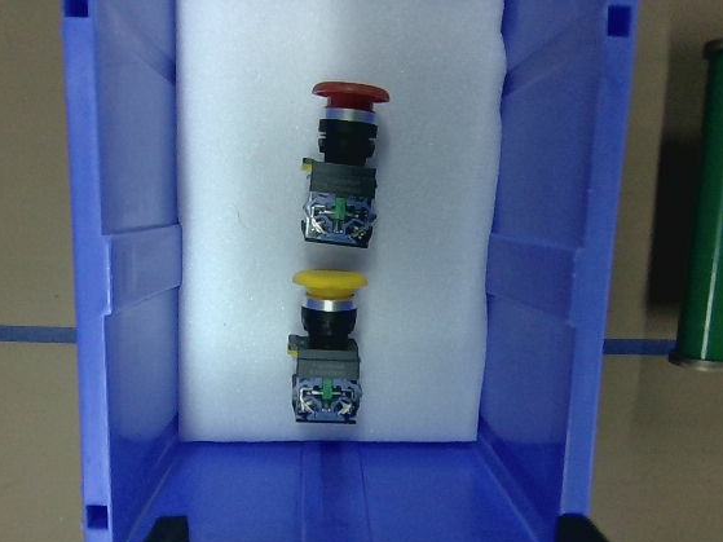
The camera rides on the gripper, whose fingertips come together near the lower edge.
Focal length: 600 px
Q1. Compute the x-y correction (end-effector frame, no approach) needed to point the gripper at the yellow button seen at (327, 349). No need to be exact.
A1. Left 1 cm; up 2 cm

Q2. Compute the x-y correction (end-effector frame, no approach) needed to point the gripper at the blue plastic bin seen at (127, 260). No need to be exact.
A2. Left 10 cm; up 7 cm

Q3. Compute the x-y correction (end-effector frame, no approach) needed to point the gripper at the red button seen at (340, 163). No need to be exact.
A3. Left 1 cm; up 12 cm

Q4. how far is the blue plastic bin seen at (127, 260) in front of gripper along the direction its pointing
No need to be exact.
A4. Around 10 cm

